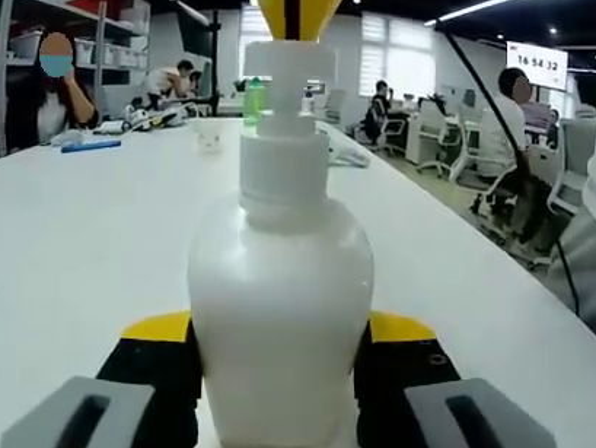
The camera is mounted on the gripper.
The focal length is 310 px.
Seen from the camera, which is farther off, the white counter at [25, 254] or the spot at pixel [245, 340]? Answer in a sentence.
The more distant is the white counter at [25, 254].

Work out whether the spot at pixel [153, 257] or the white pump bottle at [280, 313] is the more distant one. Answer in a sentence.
That's the spot at pixel [153, 257].

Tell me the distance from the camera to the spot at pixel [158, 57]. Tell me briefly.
Roughly 4914 mm.

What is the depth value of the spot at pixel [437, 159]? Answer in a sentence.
Its depth is about 3957 mm.

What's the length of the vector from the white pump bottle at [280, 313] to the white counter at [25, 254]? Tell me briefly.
Roughly 351 mm.

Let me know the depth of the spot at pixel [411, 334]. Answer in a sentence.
It's 98 mm away.

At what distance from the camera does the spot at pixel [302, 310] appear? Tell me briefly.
Depth: 85 mm.

